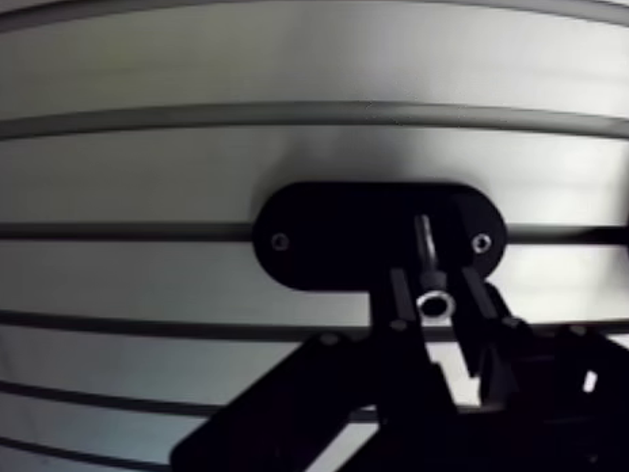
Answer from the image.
Q: Of the spot at pixel (480, 311) and the black oval holder plate @ (324, 239), is the latter farther from the camera?
A: yes
Q: Work out how far the spot at pixel (309, 171) is from the camera's viewpoint.
A: approximately 20.9 cm
Q: Is the spot at pixel (133, 327) less than 10 cm from the camera?
A: no
Q: Please report the distance between the lens and the spot at pixel (475, 96).
A: approximately 19.4 cm
Q: Of the spot at pixel (598, 309) and the spot at pixel (342, 92), which one is farther from the camera?
A: the spot at pixel (598, 309)
